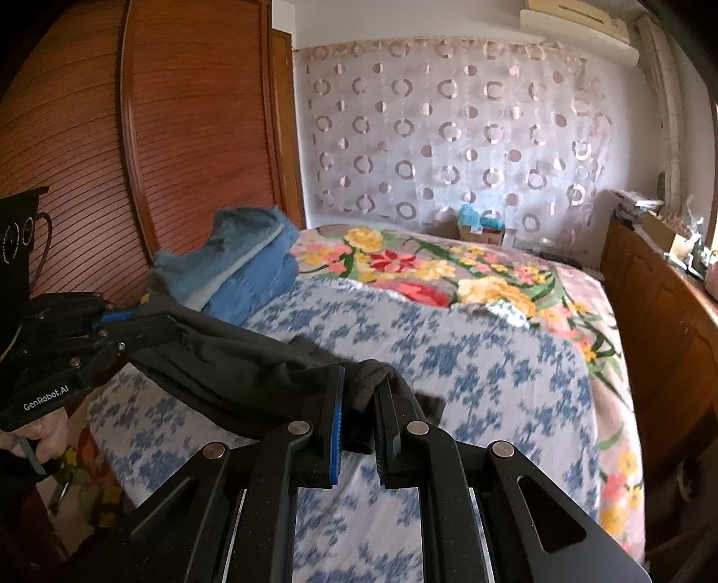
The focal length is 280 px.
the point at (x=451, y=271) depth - 107 cm.
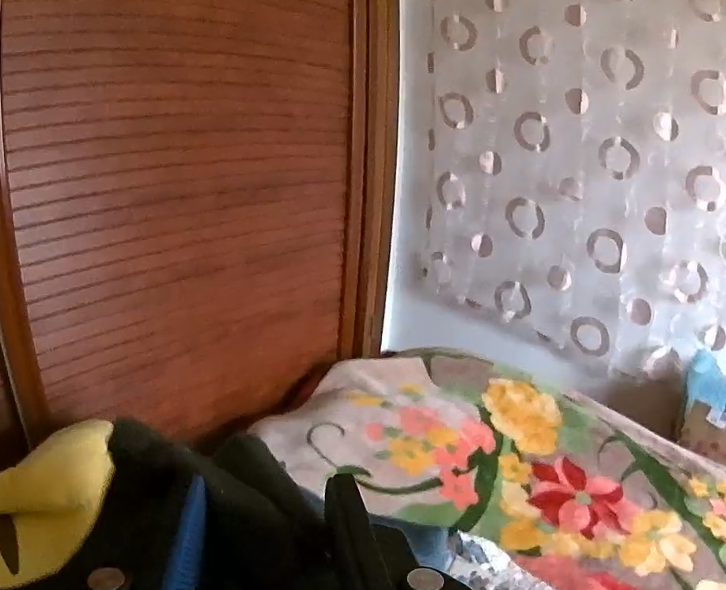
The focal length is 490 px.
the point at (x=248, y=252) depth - 86 cm.
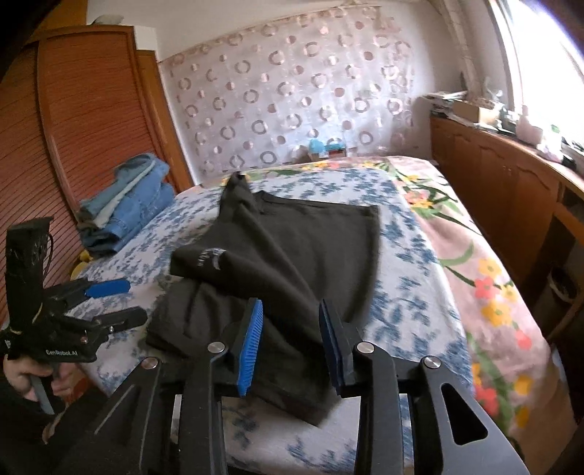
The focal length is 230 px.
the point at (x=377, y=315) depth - 18 cm.
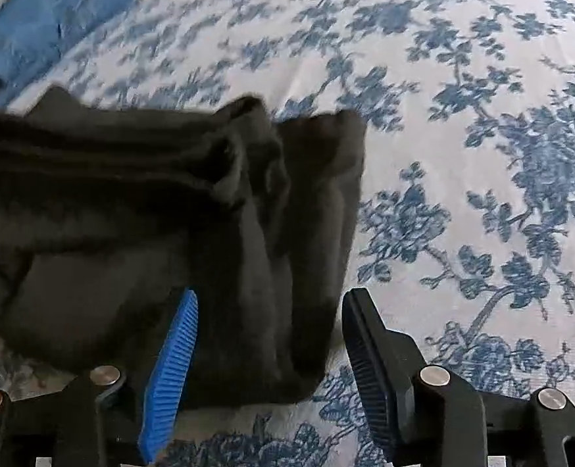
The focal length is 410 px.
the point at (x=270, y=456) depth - 12 cm.
